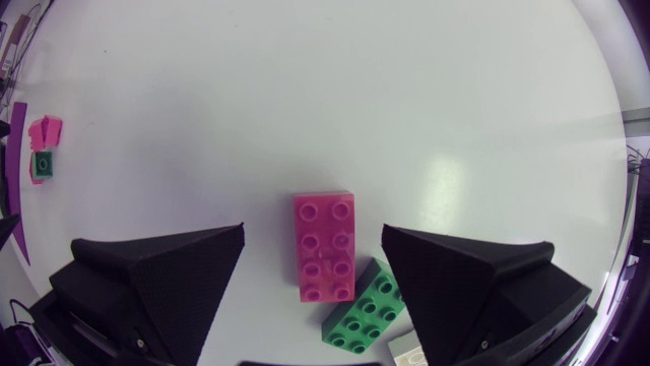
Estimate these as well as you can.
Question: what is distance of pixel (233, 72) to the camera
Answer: 13.5 centimeters

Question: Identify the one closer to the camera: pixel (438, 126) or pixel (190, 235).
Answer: Pixel (190, 235)

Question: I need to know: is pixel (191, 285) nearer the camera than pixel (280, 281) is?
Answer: Yes

